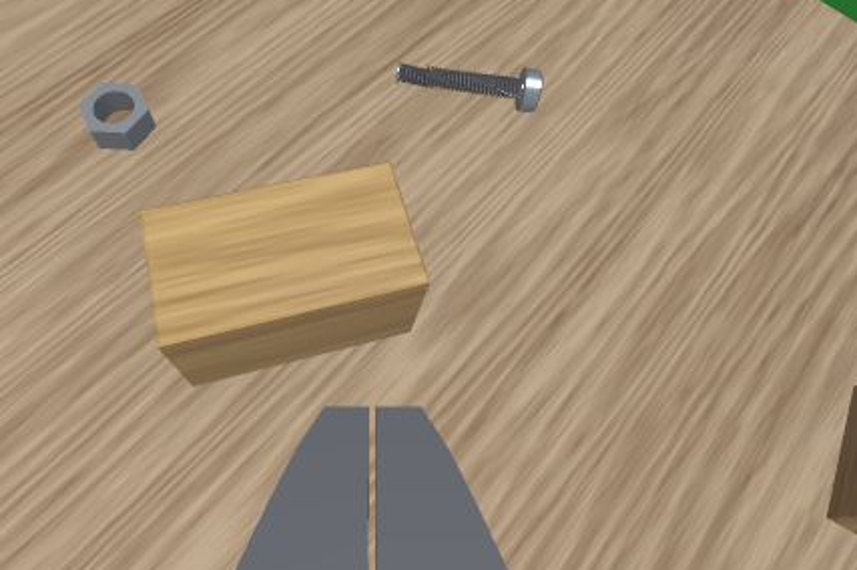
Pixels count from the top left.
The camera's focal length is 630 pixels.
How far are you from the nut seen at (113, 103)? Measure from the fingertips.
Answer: 16.2 cm.
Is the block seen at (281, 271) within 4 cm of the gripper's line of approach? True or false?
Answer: True.
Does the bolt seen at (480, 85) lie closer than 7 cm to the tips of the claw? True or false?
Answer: False.
